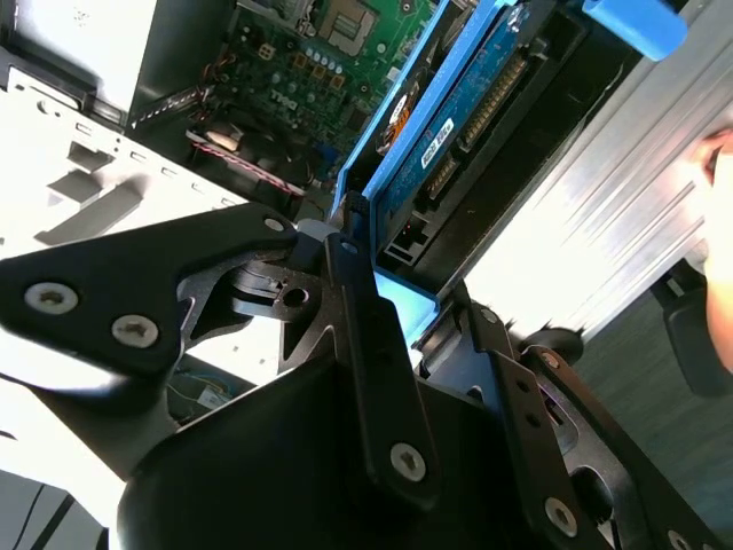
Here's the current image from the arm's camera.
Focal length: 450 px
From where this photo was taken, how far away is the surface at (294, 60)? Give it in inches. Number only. 16.0
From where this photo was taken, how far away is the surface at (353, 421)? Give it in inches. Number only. 2.8
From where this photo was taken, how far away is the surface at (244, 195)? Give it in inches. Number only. 12.6
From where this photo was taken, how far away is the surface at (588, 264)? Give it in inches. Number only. 20.1
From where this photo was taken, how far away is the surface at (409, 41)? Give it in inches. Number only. 15.4
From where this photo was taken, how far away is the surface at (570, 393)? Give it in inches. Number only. 4.3
